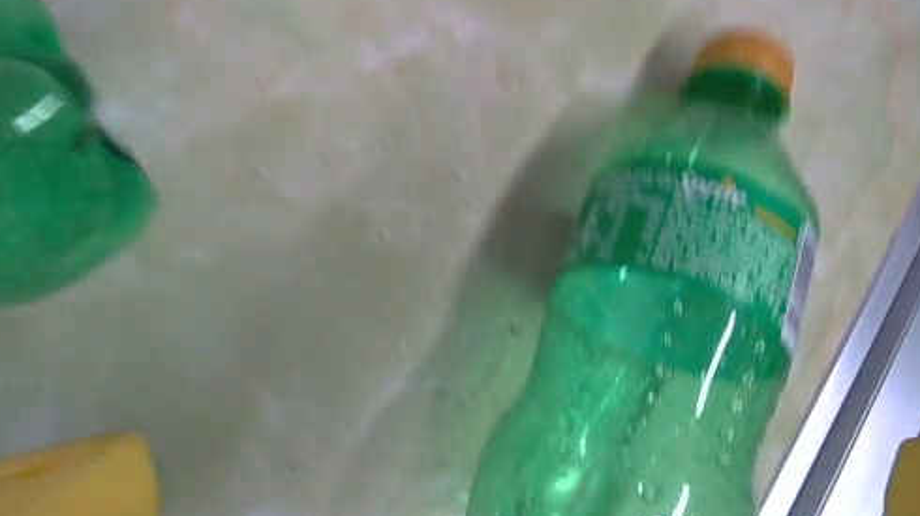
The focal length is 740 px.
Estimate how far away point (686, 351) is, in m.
0.158
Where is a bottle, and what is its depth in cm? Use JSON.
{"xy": [613, 486], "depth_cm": 15.1}
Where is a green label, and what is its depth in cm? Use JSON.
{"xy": [708, 226], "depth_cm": 16.7}
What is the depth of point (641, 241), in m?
0.168
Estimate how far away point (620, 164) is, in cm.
18.8
